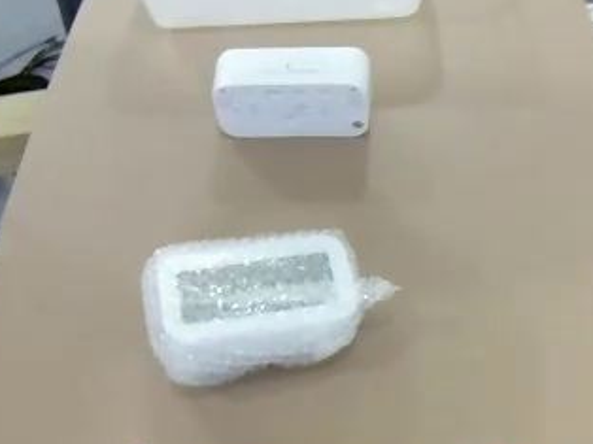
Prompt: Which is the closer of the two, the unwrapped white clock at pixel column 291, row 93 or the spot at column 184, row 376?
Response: the spot at column 184, row 376

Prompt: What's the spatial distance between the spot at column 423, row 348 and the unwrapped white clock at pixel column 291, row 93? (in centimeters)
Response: 24.0 centimeters

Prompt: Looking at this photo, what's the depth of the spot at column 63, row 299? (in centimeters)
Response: 55.2 centimeters

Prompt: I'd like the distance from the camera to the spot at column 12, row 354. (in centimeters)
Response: 52.5 centimeters

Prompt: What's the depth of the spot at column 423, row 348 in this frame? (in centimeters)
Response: 49.5 centimeters

